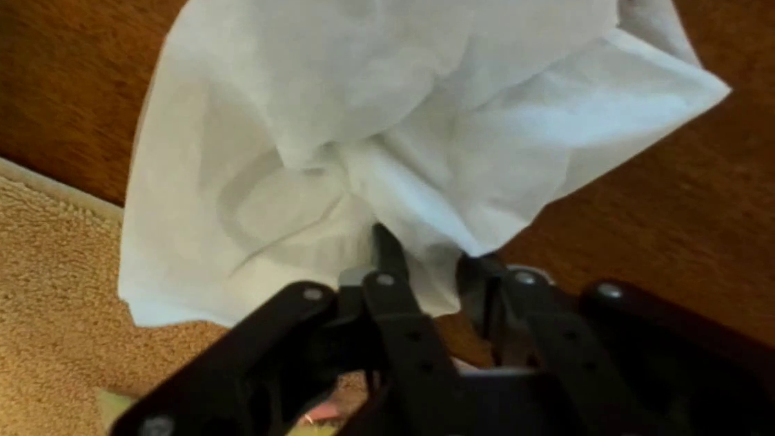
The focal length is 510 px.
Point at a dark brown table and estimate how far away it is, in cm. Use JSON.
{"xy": [63, 77], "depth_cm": 17.3}
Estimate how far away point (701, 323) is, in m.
0.108
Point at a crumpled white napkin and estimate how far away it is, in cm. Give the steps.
Location: (375, 77)
Endpoints: (136, 132), (672, 132)
Span in the image = 672 − 136 = 536 px
Actual span ≈ 16.2 cm
Depth = focal length × actual span / span in the image = 510 × 16.2 / 536 = 15.4 cm
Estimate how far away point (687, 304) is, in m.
0.179
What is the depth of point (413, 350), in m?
0.093
